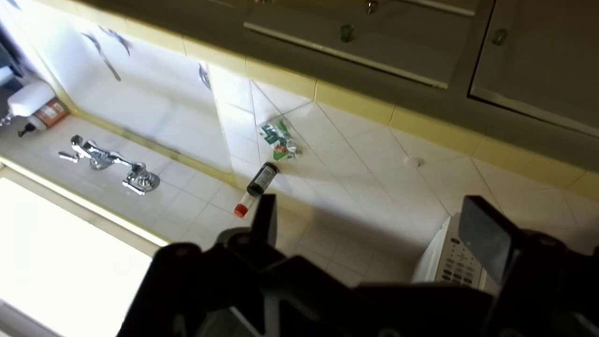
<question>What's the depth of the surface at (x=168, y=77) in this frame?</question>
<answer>Somewhere near 116.8 cm.</answer>
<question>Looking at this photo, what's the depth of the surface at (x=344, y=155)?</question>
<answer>It's 77.5 cm away.</answer>
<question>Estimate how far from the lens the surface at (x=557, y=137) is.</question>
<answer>It's about 57.9 cm away.</answer>
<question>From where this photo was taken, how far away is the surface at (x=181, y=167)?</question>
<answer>120.4 cm, roughly.</answer>
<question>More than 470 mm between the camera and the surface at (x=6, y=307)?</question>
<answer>yes</answer>
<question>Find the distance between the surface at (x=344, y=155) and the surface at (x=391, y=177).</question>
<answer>That's roughly 11.5 cm.</answer>
